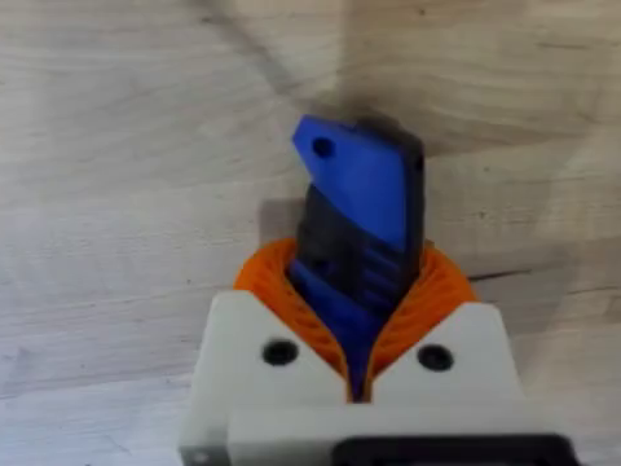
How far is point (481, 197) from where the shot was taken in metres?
0.184

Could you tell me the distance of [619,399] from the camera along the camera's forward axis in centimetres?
22.8

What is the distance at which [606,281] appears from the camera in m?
0.199

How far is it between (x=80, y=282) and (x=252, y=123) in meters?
0.103

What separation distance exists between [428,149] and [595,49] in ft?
0.218

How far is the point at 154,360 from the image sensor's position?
0.225 m

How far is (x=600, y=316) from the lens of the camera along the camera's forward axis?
207 mm

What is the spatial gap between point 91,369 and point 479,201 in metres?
0.191

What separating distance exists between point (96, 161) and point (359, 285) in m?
0.109

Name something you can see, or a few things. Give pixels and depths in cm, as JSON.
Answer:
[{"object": "blue handle", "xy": [356, 214], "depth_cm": 16.5}]

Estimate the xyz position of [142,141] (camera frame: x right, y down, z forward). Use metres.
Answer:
(-0.062, -0.034, 0.180)

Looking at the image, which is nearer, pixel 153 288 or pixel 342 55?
pixel 342 55

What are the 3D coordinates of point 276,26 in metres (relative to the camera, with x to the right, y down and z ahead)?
(-0.011, -0.070, 0.160)

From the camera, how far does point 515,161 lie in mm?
177

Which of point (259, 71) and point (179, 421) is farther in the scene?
point (179, 421)

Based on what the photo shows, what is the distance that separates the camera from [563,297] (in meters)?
0.203

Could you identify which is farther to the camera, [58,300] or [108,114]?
[58,300]

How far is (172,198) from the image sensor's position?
19.0cm
